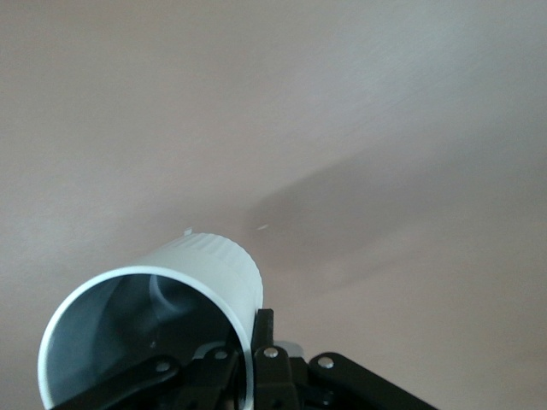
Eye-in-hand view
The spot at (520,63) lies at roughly two hundred eighty-three millimetres from the camera.
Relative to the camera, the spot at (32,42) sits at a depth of two hundred eighty-five millimetres.
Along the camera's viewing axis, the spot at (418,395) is three hundred forty-two millimetres out.
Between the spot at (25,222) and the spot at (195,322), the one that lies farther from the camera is the spot at (25,222).
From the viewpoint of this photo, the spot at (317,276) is three hundred twenty millimetres away.
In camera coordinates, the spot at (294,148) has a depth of two hundred ninety-eight millimetres.
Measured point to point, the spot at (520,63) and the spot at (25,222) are four hundred seventy-three millimetres apart.
